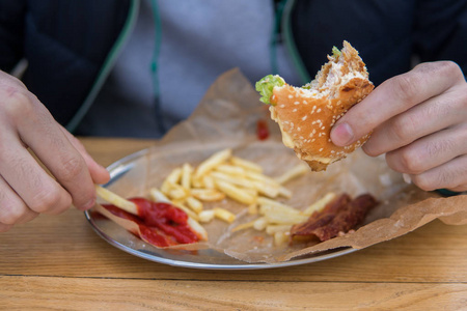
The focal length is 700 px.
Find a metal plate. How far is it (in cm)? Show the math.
Pixel: (177, 255)
Endpoints: (86, 211), (348, 253)
Span in the image = sqrt((348 - 86)**2 + (253 - 211)**2) = 265 px
Actual span ~ 22.8 cm
Distance from the camera = focal length * actual span / span in the image = 700 * 22.8 / 265 = 60.2 cm
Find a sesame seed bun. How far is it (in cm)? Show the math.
Pixel: (321, 108)
Endpoints: (296, 152), (355, 50)
Span in the image = sqrt((355 - 296)**2 + (152 - 50)**2) = 118 px
Actual span ~ 9.6 cm
Distance from the camera = focal length * actual span / span in the image = 700 * 9.6 / 118 = 56.9 cm
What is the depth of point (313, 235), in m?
0.609
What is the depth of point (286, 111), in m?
0.553
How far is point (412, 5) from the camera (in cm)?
80.2
